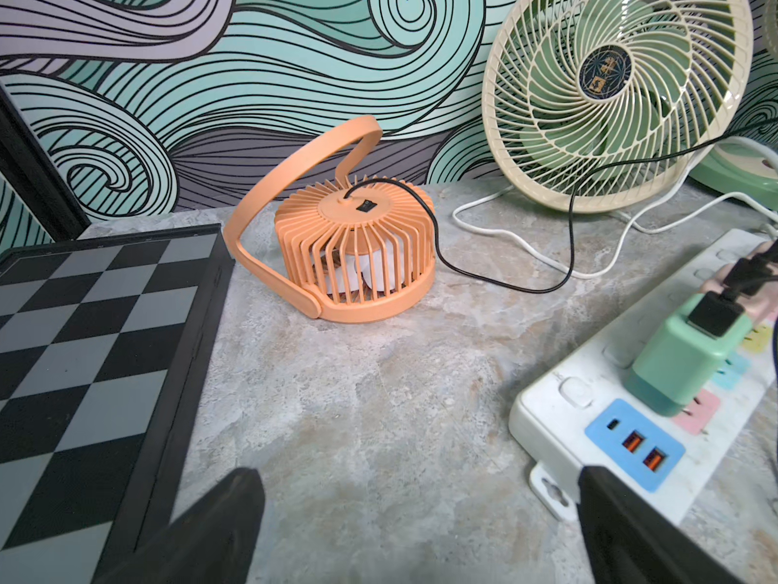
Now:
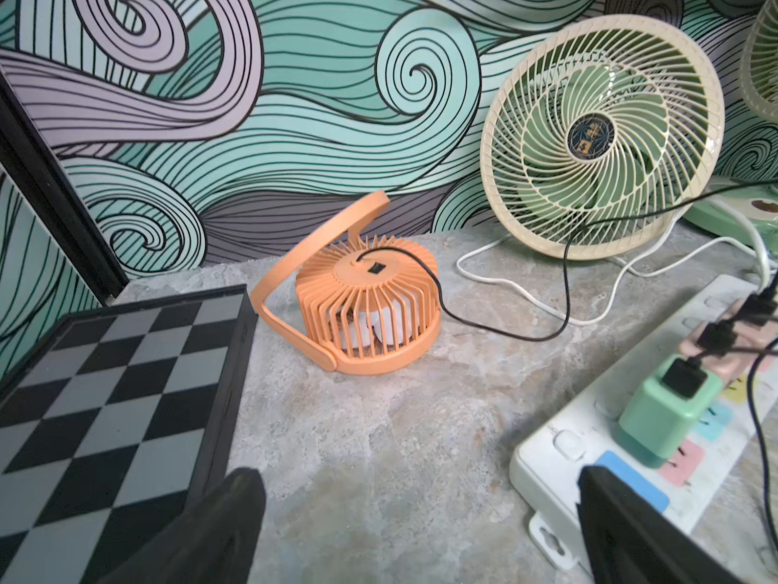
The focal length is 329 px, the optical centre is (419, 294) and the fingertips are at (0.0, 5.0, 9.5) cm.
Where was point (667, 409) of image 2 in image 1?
[693, 349]
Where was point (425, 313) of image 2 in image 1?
[419, 257]
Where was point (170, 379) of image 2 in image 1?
[129, 318]
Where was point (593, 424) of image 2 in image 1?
[601, 371]
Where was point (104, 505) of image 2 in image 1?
[45, 450]
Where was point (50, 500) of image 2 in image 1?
out of view
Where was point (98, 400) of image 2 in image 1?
[44, 338]
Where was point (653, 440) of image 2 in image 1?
[671, 385]
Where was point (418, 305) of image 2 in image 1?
[412, 248]
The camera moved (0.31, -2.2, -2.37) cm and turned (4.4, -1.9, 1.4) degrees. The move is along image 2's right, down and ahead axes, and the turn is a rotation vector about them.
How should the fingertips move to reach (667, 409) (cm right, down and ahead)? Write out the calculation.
Same point in image 1: (693, 349)
Lens distortion: small
Without the rotation = (693, 349) rotated by (-4.4, 1.9, -1.4) degrees = (718, 370)
Disparity in x = 718 − 667 = 51 px
Pixels from centre = 718 − 419 = 299 px
Depth = (focal length × move right − pixels from centre × move ahead) / disparity = (329 × 0.31 − 299 × (-2.37)) / 51 = (101.99 − (-708.63)) / 51 = 810.62 / 51 = 15.9 cm
Right of the camera ≈ 12.0 cm
Down from the camera ≈ 5.2 cm
Offset = (right, down, depth) − fingertips = (12.0, 5.2, 15.9) − (0.0, 5.0, 9.5) = (12.0, 0.2, 6.4) cm
Between the fingers? no
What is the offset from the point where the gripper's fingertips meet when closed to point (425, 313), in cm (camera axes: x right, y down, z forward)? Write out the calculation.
Same point in image 1: (419, 257)
Lens distortion: small, but non-square pixels can throw off triangulation
Depth ≈ 27.9 cm
Right of the camera = (x − centre x) × depth / focal length = (425 − 419) × 27.9 / 329 = 0.5 cm
Down from the camera = (y − centre y) × depth / focal length = (313 − 294) × 27.9 / 329 = 1.6 cm
Offset = (right, down, depth) − fingertips = (0.5, 1.6, 27.9) − (0.0, 5.0, 9.5) = (0.5, -3.4, 18.4) cm
Between the fingers? no
